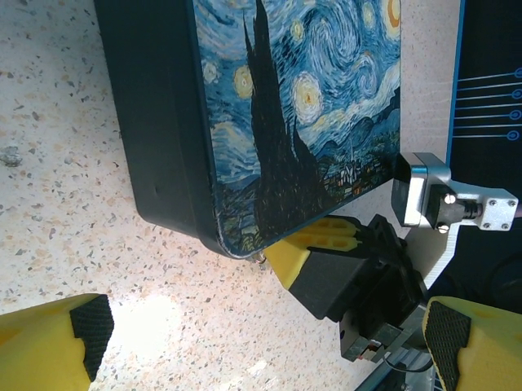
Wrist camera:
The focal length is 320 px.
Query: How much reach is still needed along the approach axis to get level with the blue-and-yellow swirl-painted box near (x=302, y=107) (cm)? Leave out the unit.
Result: 7.9
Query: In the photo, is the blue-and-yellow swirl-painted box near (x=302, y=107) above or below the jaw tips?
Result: above
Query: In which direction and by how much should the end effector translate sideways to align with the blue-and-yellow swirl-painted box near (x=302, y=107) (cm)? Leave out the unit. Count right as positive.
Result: 1.6
